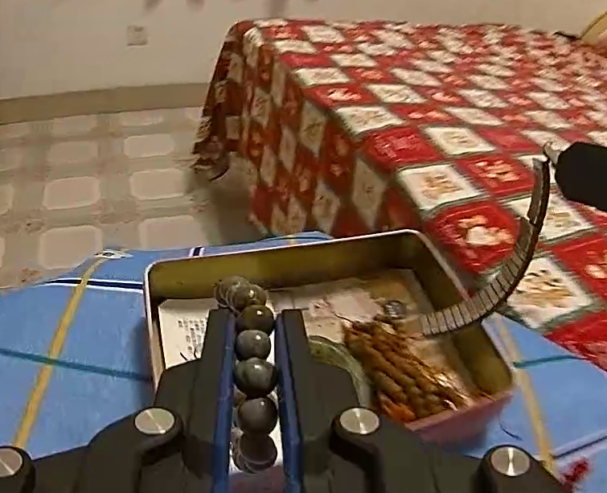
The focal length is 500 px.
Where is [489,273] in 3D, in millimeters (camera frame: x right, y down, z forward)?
(182, 29, 461)

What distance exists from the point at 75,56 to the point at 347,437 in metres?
2.163

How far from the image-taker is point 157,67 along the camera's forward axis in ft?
6.570

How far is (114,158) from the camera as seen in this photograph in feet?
5.588

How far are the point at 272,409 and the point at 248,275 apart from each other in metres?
0.240

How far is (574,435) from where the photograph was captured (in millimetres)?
277

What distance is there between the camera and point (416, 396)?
0.886ft

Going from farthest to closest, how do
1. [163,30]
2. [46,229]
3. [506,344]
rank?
[163,30] → [46,229] → [506,344]

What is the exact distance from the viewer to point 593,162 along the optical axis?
5.14 inches

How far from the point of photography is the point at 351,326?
33.7 cm

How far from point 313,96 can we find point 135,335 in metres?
0.585

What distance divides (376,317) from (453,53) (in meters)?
1.033

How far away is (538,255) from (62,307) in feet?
1.434

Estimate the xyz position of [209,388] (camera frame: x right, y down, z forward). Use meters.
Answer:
(-0.017, 0.027, 0.091)

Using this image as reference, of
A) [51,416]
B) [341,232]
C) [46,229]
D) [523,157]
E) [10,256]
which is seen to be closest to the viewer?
[51,416]

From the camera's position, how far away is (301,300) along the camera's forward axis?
35.9 centimetres

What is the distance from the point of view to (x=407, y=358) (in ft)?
0.983

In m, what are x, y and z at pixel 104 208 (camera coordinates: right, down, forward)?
(-0.622, -0.112, 1.459)

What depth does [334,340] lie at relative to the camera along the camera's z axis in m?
0.335

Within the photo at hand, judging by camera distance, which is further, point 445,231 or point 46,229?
point 46,229

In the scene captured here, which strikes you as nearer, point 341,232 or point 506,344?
point 506,344

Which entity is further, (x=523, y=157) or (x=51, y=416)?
(x=523, y=157)

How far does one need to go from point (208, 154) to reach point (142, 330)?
48.93 inches
